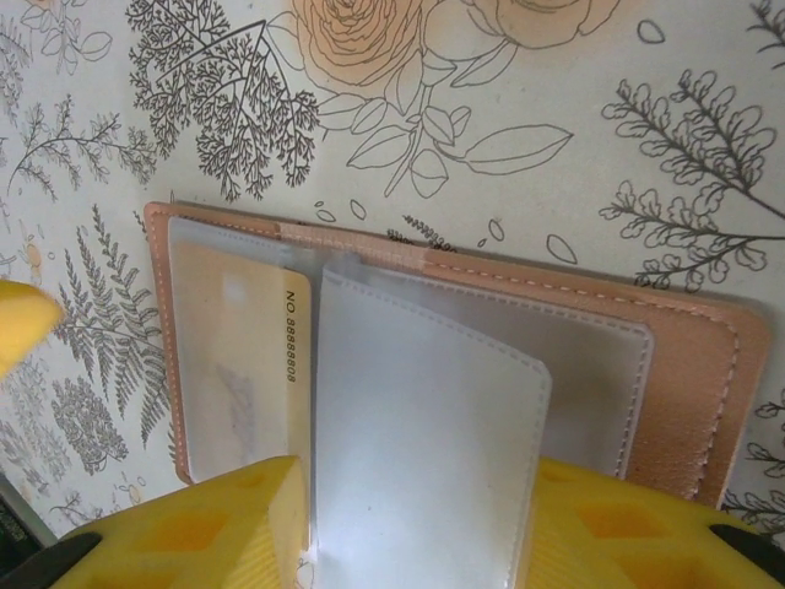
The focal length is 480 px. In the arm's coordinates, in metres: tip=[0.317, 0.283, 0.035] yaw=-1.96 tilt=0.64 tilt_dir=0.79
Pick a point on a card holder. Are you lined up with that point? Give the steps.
Card holder: pixel (687, 368)
Spot straight below the gripper: (445, 438)
Error right in the image ≈ 0.044 m
Error up in the image ≈ 0.025 m
Image right, in the arm's axes = (cos(yaw), sin(yaw)) = (cos(-1.96), sin(-1.96)) = (-0.379, -0.925)
Image up, in the arm's axes = (-sin(yaw), cos(yaw)) = (0.925, -0.379)
Move = error right * image right + error up * image up = 0.044 * (-0.379, -0.925) + 0.025 * (0.925, -0.379) = (0.006, -0.050) m
Goal = tip + move = (0.317, 0.283) + (0.006, -0.050) = (0.323, 0.233) m
Length of the move = sqrt(0.006^2 + (-0.050)^2) = 0.050 m
Lined up (within 0.02 m)? 0.050 >= 0.02, so no
